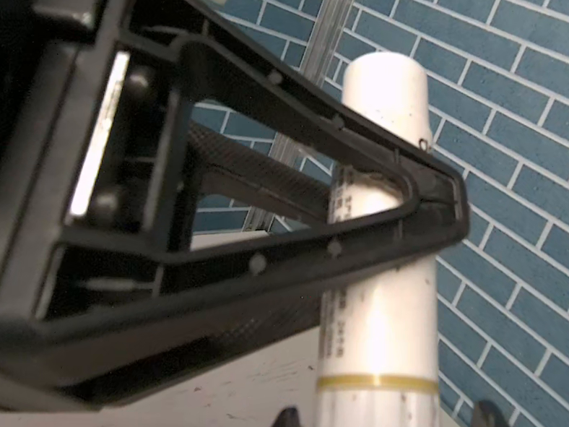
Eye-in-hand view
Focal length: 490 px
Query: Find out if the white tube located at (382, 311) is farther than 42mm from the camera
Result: yep
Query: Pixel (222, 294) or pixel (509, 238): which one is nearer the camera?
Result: pixel (222, 294)
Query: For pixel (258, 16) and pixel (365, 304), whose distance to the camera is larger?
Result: pixel (258, 16)
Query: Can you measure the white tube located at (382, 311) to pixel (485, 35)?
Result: 593mm
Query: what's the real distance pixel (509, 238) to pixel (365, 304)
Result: 541mm
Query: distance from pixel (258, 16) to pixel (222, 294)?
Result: 682mm
